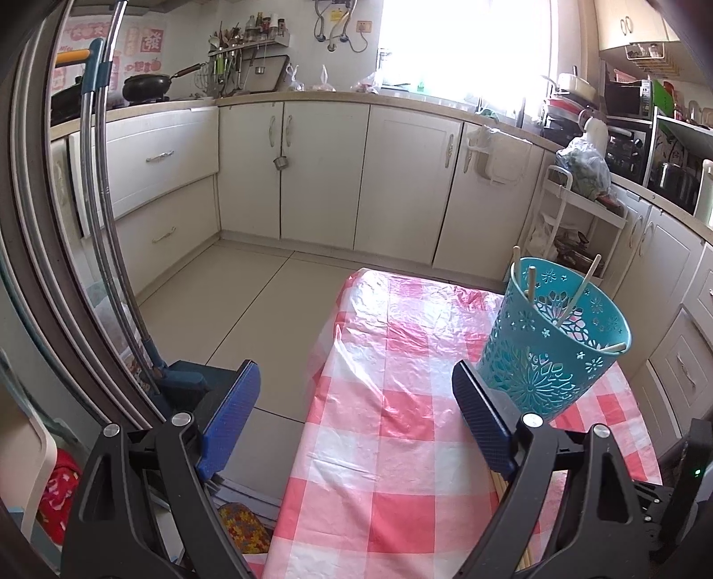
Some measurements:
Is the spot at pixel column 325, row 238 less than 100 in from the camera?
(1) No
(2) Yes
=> 2
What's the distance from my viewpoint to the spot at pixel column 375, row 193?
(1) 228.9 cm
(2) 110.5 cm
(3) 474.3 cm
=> 2
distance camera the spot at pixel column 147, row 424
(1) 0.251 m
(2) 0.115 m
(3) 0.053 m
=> 1
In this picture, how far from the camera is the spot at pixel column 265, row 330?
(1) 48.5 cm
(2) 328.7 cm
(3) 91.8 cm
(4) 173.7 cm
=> 3
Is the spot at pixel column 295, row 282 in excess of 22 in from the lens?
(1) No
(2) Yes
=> 2
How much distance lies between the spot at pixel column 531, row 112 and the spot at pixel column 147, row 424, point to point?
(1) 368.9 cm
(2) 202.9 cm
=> 2
